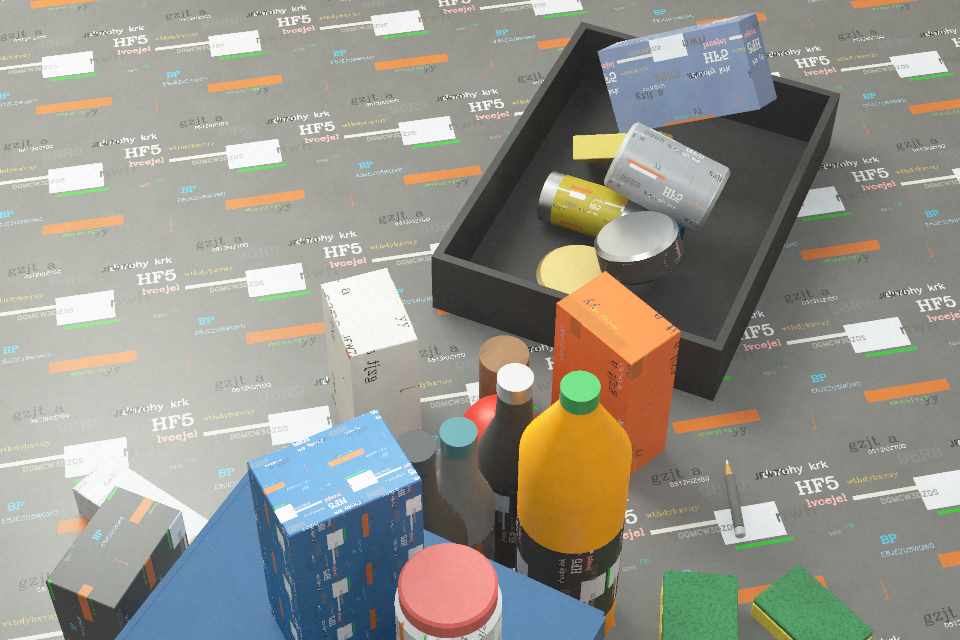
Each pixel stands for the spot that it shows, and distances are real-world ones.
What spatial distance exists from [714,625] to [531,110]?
0.629 metres

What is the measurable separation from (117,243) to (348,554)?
844mm

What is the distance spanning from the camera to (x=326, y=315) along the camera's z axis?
158.2cm

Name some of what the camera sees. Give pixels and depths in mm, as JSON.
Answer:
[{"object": "box", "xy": [372, 351], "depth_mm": 1516}]

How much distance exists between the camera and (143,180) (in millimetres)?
1883

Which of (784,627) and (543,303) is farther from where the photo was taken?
(543,303)

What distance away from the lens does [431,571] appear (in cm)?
104.3

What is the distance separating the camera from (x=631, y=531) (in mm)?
1580

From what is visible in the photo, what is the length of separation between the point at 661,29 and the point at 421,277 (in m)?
0.489

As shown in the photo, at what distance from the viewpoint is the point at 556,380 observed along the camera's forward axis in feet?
5.278

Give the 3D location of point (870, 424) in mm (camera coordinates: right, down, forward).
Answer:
(374, 100, 1663)

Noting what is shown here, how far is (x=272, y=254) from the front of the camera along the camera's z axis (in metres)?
1.810

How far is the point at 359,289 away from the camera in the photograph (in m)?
1.564

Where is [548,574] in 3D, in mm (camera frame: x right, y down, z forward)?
(56, 207, 1407)

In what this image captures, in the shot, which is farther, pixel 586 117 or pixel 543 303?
pixel 586 117

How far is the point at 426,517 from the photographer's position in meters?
1.305

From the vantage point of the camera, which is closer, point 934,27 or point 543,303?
point 543,303

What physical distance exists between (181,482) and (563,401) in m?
0.478
